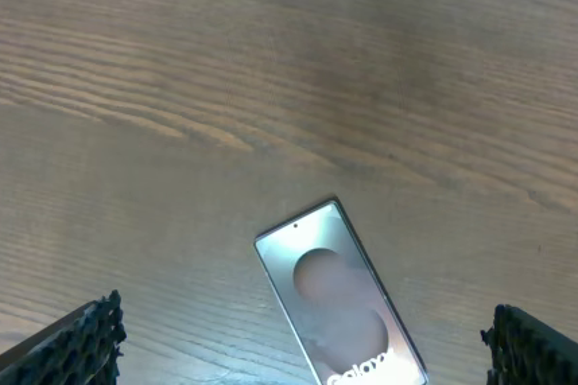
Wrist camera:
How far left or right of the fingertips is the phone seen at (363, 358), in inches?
right: 1.6
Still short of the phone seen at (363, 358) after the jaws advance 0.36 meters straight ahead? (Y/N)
N
